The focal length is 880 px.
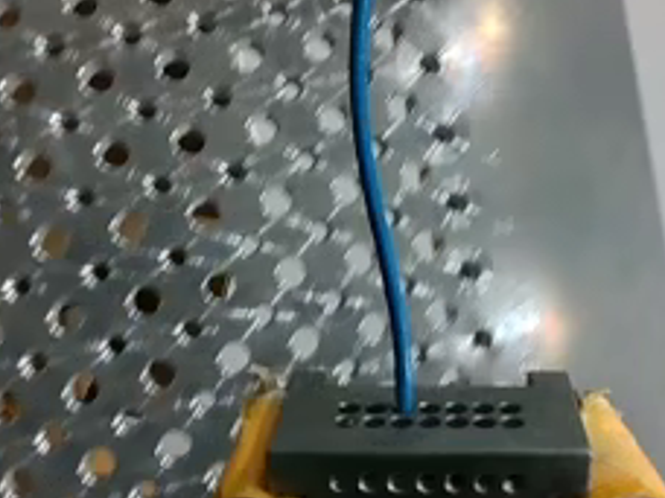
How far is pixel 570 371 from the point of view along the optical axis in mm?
252

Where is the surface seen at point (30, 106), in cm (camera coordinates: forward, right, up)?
(24.2, -7.8, 3.7)

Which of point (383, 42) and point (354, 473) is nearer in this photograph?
point (354, 473)

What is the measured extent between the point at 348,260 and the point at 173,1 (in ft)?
0.275

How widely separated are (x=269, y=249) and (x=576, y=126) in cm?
9.7

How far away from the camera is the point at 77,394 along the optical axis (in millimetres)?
239

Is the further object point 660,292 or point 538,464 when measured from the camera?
point 660,292

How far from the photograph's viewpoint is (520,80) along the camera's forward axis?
10.07 inches

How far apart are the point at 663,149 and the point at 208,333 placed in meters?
0.152

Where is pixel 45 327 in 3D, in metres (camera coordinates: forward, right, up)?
(0.239, -0.075, -0.021)

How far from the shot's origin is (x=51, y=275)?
24.0 cm

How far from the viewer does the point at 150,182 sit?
0.801 feet

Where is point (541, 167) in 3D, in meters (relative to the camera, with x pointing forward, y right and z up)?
(0.255, 0.061, 0.024)

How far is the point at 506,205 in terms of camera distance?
25.3 cm

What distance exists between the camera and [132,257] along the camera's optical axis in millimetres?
242

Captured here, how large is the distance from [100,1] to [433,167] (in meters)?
0.099

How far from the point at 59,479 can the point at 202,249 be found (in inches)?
2.80

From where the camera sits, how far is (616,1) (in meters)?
0.261

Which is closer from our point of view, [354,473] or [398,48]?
[354,473]

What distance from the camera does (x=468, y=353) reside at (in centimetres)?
24.9

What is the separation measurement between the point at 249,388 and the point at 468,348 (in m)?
0.063
